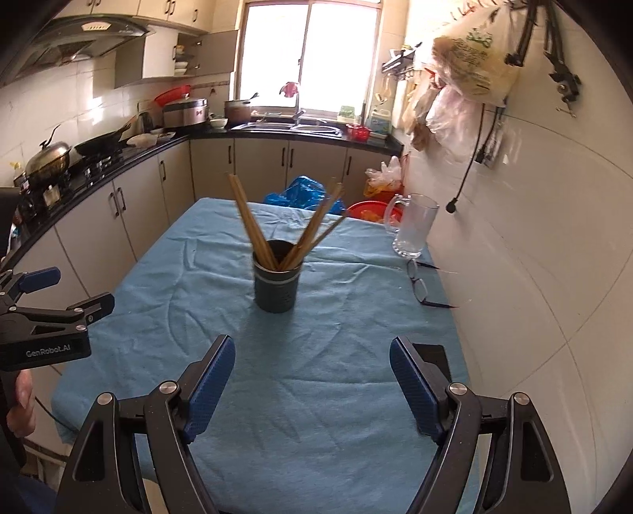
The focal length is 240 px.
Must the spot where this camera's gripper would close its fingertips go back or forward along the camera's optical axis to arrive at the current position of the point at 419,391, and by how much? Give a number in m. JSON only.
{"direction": "back", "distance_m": 0.049}

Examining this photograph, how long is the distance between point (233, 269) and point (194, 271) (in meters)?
0.083

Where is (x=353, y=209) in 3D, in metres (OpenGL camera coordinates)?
(0.181, 0.278, -1.030)

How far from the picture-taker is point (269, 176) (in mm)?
1512

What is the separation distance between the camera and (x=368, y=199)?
51.29 inches

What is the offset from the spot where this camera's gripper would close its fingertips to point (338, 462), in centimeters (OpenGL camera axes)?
(3.3, -20.3, -10.8)

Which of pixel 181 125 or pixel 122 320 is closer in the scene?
pixel 122 320

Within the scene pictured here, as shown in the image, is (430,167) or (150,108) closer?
(430,167)

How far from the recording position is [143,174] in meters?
1.006

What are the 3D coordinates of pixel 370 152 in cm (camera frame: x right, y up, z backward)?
(36.4, 75.0, -134.1)

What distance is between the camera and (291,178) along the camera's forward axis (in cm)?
151.1

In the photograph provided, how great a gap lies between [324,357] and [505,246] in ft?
1.592

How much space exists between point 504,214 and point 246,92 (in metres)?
2.103

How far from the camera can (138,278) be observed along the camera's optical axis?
0.417 metres

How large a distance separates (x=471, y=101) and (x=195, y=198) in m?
1.825

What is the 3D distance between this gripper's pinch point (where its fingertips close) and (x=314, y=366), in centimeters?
23.9

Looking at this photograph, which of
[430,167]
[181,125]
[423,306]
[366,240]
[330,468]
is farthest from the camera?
[181,125]

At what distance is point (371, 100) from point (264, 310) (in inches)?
72.24

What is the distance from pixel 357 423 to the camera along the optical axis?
0.281m

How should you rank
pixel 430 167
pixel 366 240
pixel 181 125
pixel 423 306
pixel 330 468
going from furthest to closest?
pixel 181 125 → pixel 430 167 → pixel 366 240 → pixel 423 306 → pixel 330 468

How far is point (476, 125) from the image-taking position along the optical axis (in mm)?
491

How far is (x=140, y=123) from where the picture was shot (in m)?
1.194

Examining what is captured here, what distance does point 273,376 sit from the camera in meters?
0.324

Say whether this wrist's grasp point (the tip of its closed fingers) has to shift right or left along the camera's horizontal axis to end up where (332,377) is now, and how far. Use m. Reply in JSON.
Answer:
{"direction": "right", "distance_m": 0.029}

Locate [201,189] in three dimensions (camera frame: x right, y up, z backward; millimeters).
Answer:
(-831, 626, -1609)

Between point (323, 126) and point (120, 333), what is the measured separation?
1.810 meters

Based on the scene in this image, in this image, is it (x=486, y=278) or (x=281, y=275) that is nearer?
(x=281, y=275)
